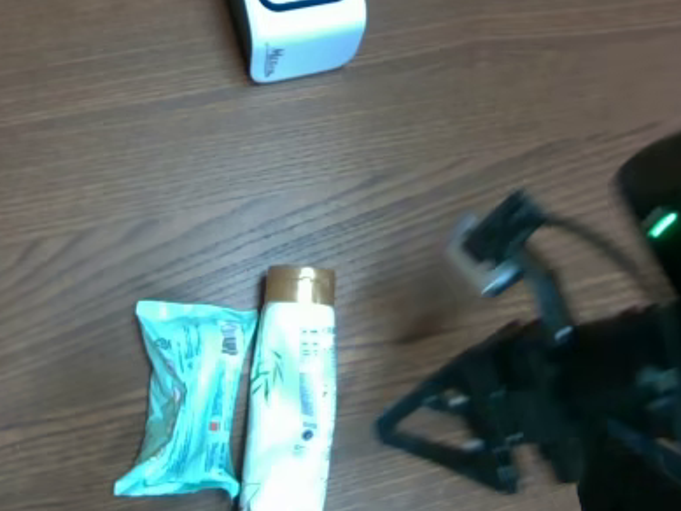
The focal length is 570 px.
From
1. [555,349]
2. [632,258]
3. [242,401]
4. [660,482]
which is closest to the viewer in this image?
[660,482]

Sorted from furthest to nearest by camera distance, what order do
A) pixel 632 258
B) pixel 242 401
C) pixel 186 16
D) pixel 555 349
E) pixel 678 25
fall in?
pixel 678 25
pixel 632 258
pixel 186 16
pixel 242 401
pixel 555 349

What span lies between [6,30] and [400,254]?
350 mm

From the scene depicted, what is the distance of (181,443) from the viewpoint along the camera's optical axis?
0.352m

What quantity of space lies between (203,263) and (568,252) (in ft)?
0.977

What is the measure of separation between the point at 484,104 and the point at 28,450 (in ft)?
1.451

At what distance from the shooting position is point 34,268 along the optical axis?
0.380 metres

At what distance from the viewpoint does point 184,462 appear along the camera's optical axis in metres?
0.352

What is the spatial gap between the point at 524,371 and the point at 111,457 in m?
0.272

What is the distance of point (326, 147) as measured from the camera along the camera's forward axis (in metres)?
0.454

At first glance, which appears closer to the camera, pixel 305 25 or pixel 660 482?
pixel 660 482

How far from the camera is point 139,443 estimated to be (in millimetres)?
377

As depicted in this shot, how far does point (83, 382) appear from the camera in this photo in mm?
374

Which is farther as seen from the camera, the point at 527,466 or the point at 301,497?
the point at 527,466

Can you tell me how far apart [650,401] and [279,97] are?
0.325 metres

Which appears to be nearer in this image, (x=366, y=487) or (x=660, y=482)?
(x=660, y=482)

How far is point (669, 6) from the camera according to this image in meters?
0.574

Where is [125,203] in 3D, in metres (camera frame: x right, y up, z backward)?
(-0.160, 0.038, -0.405)

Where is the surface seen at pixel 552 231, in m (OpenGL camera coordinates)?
(0.173, 0.020, -0.493)

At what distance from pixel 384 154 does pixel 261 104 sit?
0.107m

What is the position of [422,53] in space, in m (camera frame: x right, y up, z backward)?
(0.069, 0.173, -0.494)

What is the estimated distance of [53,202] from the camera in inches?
15.40

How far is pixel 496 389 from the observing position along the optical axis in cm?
27.3
